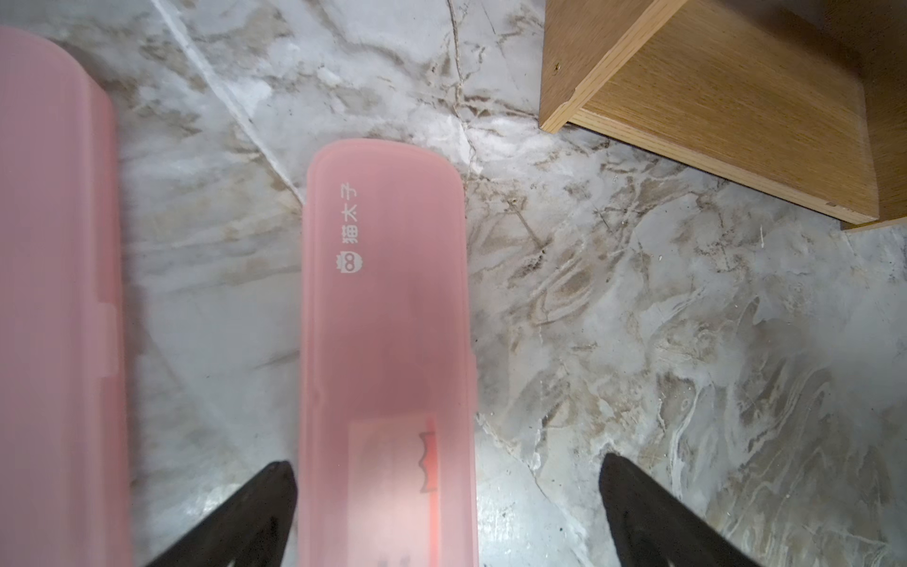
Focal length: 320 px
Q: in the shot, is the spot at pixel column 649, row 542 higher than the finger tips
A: No.
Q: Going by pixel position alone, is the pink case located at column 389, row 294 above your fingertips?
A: Yes.
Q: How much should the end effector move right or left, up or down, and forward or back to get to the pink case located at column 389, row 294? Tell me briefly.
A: Move the gripper 26 mm left, 24 mm up and 63 mm forward.
